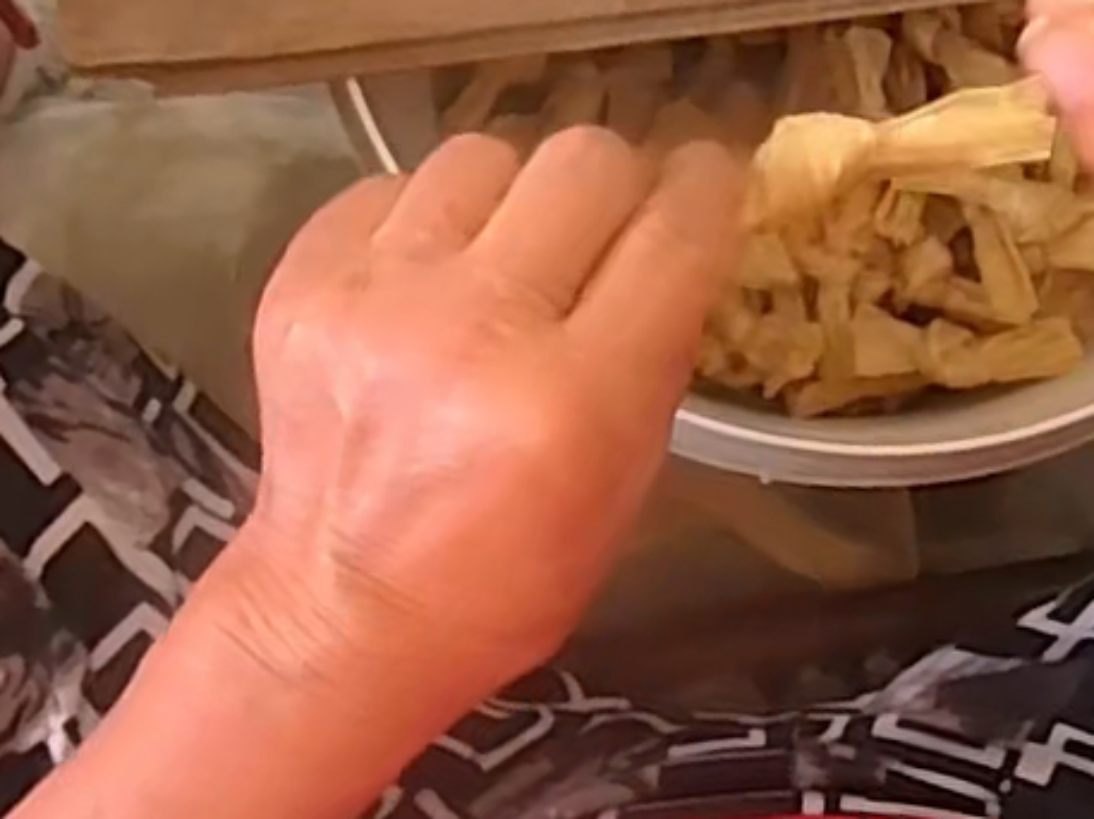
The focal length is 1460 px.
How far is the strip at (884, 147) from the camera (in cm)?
30.1
